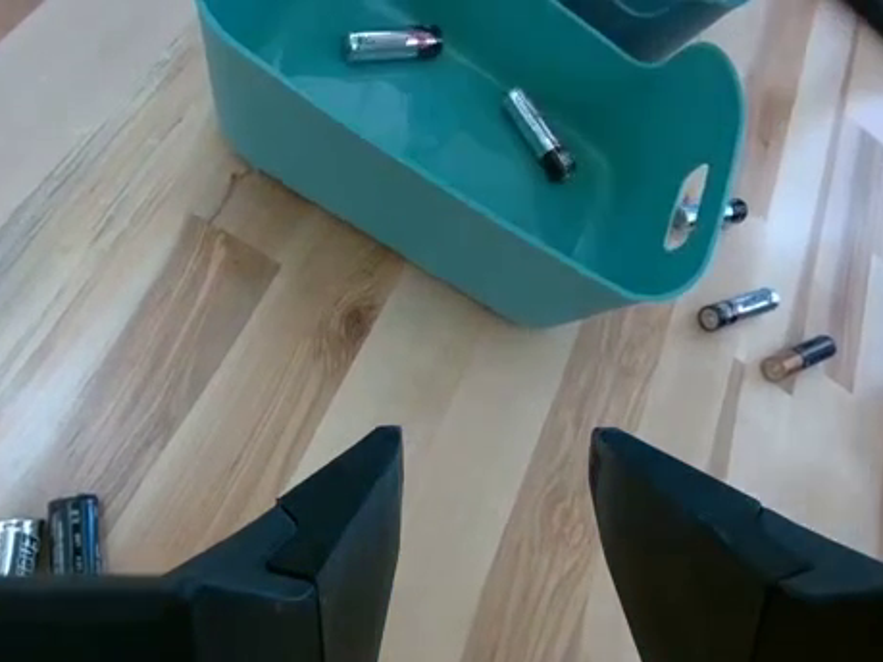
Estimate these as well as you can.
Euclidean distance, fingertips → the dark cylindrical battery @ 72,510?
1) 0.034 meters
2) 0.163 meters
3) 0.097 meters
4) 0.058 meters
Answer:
2) 0.163 meters
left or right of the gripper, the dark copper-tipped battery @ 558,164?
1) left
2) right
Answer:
2) right
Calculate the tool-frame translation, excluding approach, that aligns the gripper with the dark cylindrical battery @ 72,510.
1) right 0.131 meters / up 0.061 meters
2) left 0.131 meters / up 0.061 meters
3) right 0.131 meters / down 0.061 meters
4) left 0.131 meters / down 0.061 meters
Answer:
4) left 0.131 meters / down 0.061 meters
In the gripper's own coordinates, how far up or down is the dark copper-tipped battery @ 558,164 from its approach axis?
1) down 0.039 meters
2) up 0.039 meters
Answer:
2) up 0.039 meters
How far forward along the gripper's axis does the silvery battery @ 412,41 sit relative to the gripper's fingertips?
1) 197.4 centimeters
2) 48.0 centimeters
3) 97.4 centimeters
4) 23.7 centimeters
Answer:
4) 23.7 centimeters
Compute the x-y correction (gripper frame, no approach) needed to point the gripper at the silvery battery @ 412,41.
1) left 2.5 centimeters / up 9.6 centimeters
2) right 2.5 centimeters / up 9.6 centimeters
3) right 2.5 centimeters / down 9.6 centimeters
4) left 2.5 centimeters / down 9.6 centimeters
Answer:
1) left 2.5 centimeters / up 9.6 centimeters
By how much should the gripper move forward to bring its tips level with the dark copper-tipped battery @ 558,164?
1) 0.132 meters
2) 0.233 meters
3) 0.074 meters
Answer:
2) 0.233 meters
